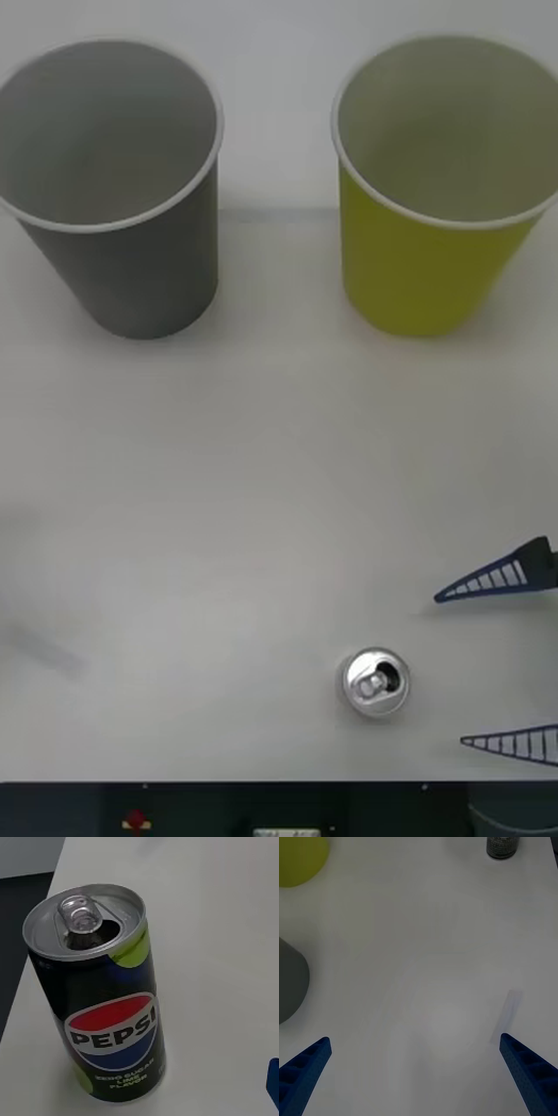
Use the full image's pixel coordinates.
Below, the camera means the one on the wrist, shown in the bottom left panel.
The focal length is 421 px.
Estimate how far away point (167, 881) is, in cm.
37.8
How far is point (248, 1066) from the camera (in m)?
0.22
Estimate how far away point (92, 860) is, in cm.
42.0
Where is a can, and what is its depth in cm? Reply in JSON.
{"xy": [97, 995], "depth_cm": 16.8}
